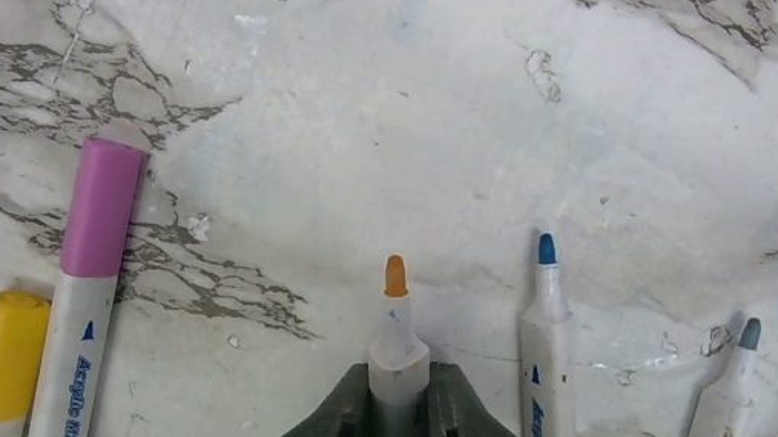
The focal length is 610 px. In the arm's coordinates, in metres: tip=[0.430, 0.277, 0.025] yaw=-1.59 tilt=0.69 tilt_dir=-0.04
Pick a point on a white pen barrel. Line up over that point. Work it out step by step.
White pen barrel: pixel (82, 298)
Where the gripper would land: (403, 374)
Error right in the picture ≈ -0.073 m
Error up in the picture ≈ 0.022 m
Picture right, in the arm's axes = (cos(yaw), sin(yaw)) = (cos(-1.59), sin(-1.59)) = (-0.019, -1.000)
Picture up, in the arm's axes = (-sin(yaw), cos(yaw)) = (1.000, -0.019)
Move = error right · picture right + error up · picture up = -0.073 · (-0.019, -1.000) + 0.022 · (1.000, -0.019) = (0.023, 0.073) m
Goal = tip + move = (0.430, 0.277) + (0.023, 0.073) = (0.453, 0.350) m
Length of the move = √(0.023² + 0.073²) = 0.077 m
Lined up already (within 0.02 m)? 0.077 ≥ 0.02, so no
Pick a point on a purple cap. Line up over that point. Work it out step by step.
Purple cap: pixel (109, 170)
Where the gripper would land: (403, 374)
Error right in the picture ≈ -0.064 m
Error up in the picture ≈ 0.050 m
Picture right, in the arm's axes = (cos(yaw), sin(yaw)) = (cos(-1.59), sin(-1.59)) = (-0.019, -1.000)
Picture up, in the arm's axes = (-sin(yaw), cos(yaw)) = (1.000, -0.019)
Move = error right · picture right + error up · picture up = -0.064 · (-0.019, -1.000) + 0.050 · (1.000, -0.019) = (0.051, 0.063) m
Goal = tip + move = (0.430, 0.277) + (0.051, 0.063) = (0.481, 0.340) m
Length of the move = √(0.051² + 0.063²) = 0.081 m
Lined up already (within 0.02 m)? 0.081 ≥ 0.02, so no
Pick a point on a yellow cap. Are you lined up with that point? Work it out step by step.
Yellow cap: pixel (3, 390)
Where the gripper would land: (403, 374)
Error right in the picture ≈ -0.096 m
Error up in the picture ≈ -0.001 m
Picture right, in the arm's axes = (cos(yaw), sin(yaw)) = (cos(-1.59), sin(-1.59)) = (-0.019, -1.000)
Picture up, in the arm's axes = (-sin(yaw), cos(yaw)) = (1.000, -0.019)
Move = error right · picture right + error up · picture up = -0.096 · (-0.019, -1.000) + (-0.001) · (1.000, -0.019) = (0.001, 0.096) m
Goal = tip + move = (0.430, 0.277) + (0.001, 0.096) = (0.431, 0.373) m
Length of the move = √(0.001² + 0.096²) = 0.096 m
Lined up (within 0.02 m)? 0.096 ≥ 0.02, so no
